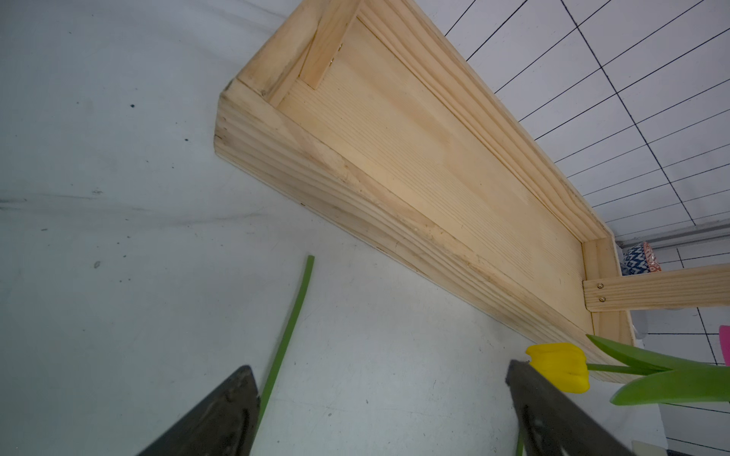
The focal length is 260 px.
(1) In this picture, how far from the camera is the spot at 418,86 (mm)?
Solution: Approx. 291 millimetres
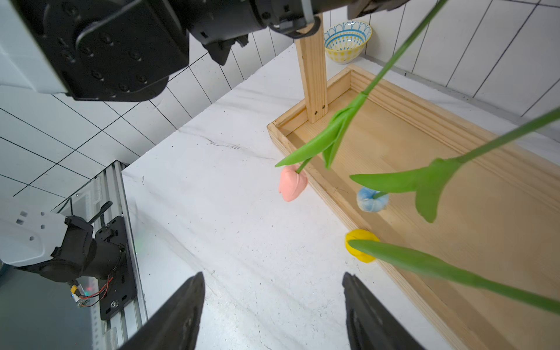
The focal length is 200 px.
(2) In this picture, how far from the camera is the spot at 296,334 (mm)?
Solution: Approx. 280 millimetres
